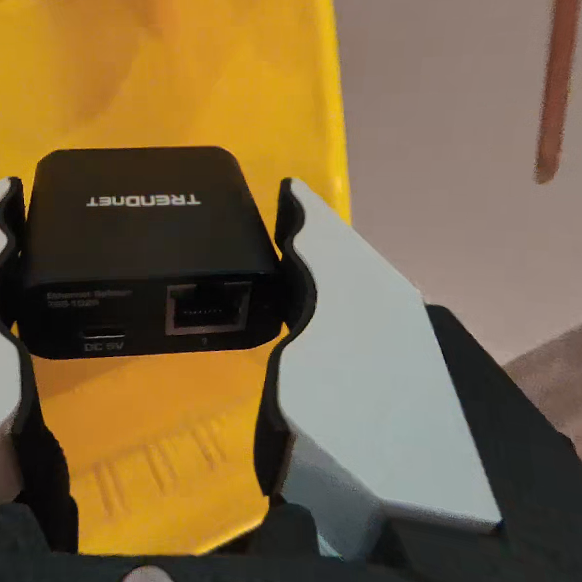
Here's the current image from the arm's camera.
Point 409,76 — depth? ~29.7 cm.
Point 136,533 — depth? ~21.9 cm.
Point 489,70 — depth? ~32.5 cm.
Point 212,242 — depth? ~10.6 cm.
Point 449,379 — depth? ~8.7 cm.
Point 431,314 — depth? ~9.9 cm.
